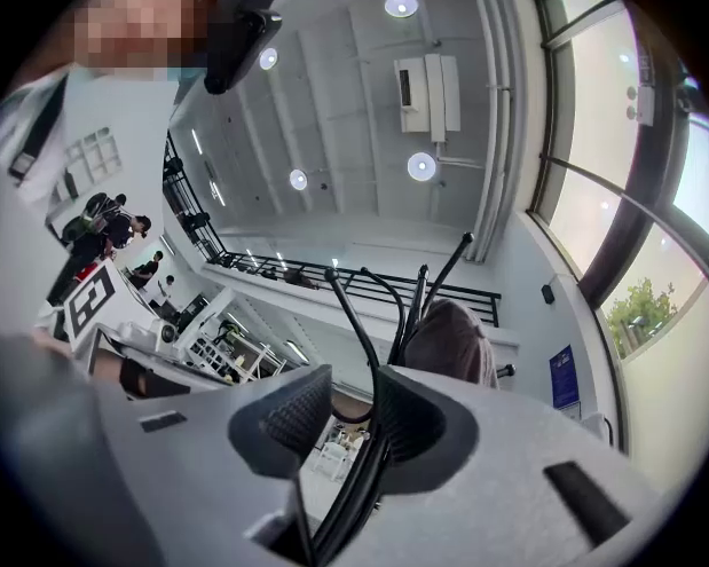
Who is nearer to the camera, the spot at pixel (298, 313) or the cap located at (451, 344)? cap located at (451, 344)
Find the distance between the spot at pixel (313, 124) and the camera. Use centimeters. 366.1
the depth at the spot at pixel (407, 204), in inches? 164.0
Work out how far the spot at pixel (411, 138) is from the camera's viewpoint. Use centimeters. 301.3
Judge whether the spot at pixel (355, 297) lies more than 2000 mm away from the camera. yes
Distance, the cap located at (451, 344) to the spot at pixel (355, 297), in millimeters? 2805
